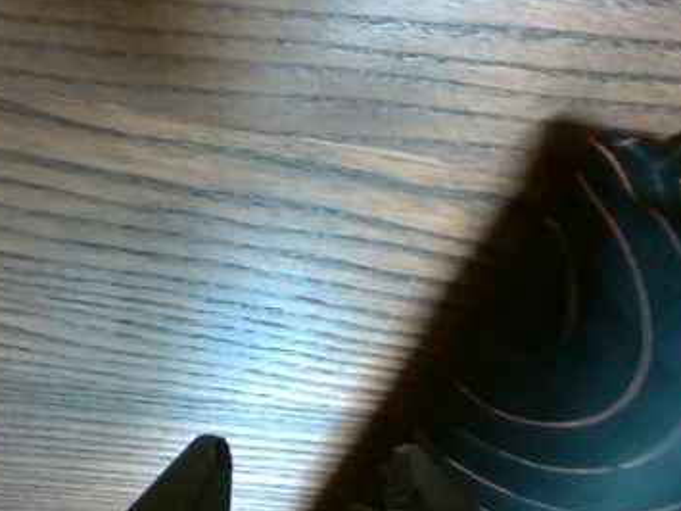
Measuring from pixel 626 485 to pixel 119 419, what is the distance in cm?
13.3

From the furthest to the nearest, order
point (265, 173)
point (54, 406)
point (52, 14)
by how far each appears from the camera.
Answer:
point (54, 406)
point (265, 173)
point (52, 14)

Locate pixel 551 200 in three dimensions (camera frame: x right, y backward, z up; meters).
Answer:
(0.048, -0.143, 0.012)

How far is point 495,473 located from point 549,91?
98mm

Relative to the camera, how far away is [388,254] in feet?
0.47

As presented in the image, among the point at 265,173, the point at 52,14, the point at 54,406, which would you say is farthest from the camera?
the point at 54,406

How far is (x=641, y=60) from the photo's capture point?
129mm

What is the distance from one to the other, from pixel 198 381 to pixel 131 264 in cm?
3.7

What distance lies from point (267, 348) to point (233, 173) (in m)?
0.05

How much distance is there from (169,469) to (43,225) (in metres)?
0.07

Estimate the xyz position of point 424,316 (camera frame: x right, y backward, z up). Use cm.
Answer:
(2.1, -15.5, -1.5)

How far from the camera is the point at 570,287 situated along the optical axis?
14.5 centimetres

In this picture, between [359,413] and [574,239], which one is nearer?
[574,239]

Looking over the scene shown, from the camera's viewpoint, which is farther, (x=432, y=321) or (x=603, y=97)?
(x=432, y=321)

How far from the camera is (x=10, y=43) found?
4.38 inches

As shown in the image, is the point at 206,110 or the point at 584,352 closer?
the point at 206,110

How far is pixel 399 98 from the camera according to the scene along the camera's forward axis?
0.13 metres

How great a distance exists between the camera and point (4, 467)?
16.3 centimetres

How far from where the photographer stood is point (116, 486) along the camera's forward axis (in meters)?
0.17

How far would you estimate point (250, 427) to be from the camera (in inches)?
6.54

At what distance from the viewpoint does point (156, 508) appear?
68 mm

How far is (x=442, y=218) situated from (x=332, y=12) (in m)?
0.05

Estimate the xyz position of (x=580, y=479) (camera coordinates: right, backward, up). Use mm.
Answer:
(61, -162, -57)
